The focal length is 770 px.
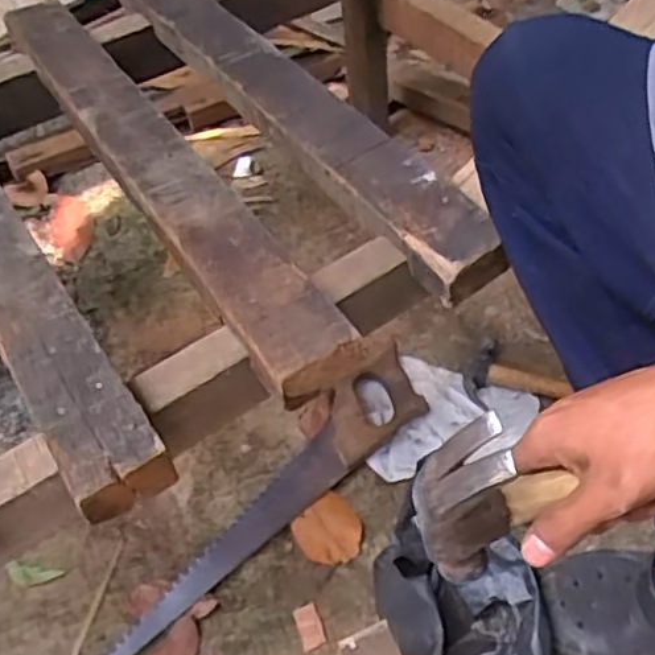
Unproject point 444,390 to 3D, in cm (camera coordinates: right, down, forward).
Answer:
(13.7, 7.1, 88.3)

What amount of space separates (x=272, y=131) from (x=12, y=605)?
20.15 inches

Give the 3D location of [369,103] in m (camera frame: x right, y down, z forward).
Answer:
(0.068, -0.355, 1.209)

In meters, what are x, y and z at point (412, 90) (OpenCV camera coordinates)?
(0.138, -0.379, 1.213)

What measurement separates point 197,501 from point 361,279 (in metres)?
0.36

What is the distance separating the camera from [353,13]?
102.2 cm

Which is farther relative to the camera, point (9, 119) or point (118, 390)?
point (9, 119)

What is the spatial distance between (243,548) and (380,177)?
1.300ft

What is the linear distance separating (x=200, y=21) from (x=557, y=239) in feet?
1.62

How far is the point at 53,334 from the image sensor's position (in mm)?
553

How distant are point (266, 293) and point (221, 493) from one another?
0.35 m

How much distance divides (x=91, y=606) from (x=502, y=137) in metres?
0.58

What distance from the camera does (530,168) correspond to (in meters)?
0.47

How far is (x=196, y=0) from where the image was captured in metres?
0.83

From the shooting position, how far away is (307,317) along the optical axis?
0.54m

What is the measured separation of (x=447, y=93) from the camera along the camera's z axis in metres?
1.19

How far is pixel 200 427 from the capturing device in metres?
0.57

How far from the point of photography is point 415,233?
0.58m

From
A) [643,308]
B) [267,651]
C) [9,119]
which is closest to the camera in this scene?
[643,308]

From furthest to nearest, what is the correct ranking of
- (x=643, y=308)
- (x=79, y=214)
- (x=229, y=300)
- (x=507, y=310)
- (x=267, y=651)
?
(x=79, y=214) > (x=507, y=310) > (x=267, y=651) > (x=229, y=300) > (x=643, y=308)

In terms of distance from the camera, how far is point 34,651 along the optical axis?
739 mm

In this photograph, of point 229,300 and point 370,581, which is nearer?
point 229,300

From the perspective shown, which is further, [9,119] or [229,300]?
[9,119]
